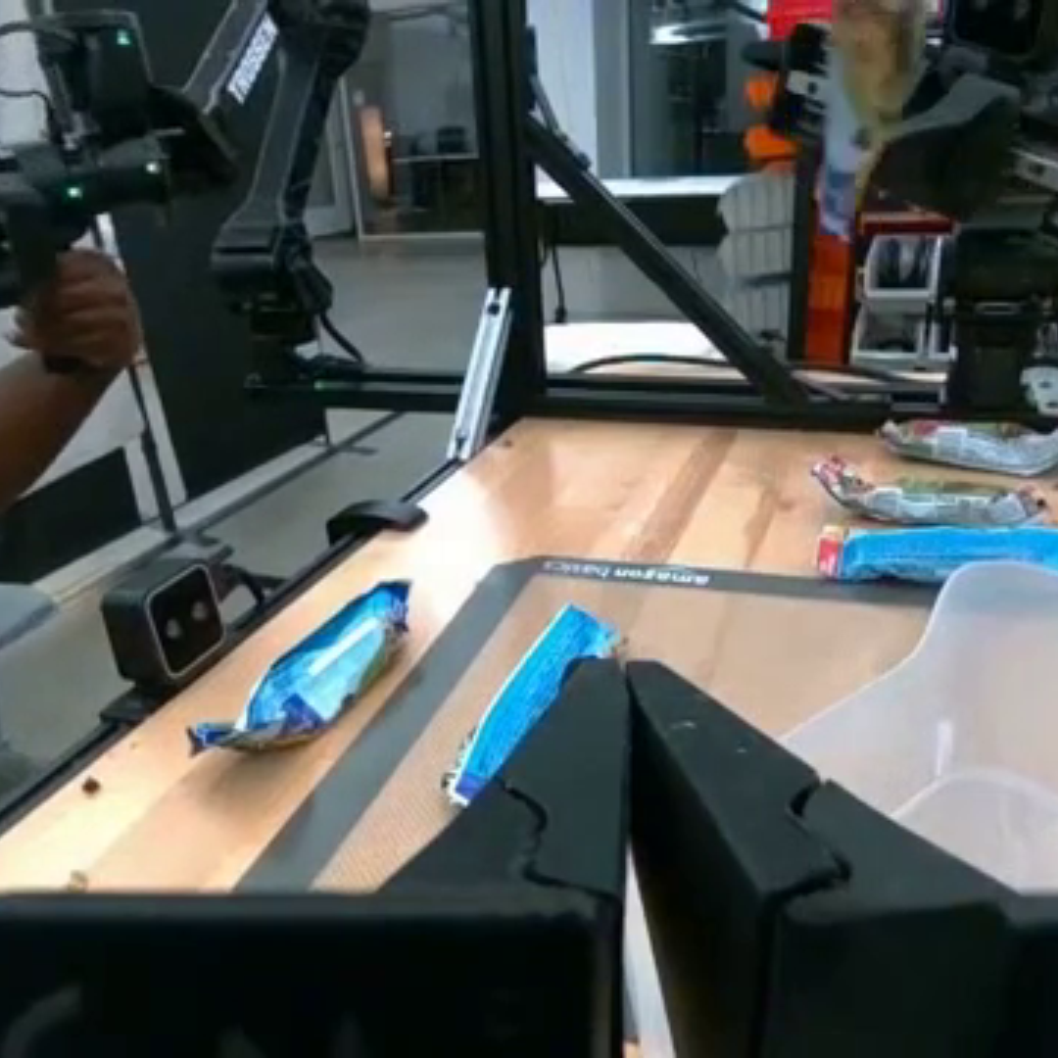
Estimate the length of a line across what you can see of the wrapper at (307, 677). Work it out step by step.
Real size ≈ 3.5 cm
Edge pixels: (289, 654), (338, 716)
Size in pixels = sqrt((338 - 289)^2 + (716 - 654)^2) = 79 px
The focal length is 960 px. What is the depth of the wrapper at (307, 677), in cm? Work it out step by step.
Depth = focal length * real size / size in pixels = 960 * 3.5 / 79 = 42.5 cm
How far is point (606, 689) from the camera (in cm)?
9.4
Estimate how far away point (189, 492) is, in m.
3.078
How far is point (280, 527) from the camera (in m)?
3.013
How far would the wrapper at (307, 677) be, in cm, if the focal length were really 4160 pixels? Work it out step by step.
Depth = focal length * real size / size in pixels = 4160 * 3.5 / 79 = 184.3 cm
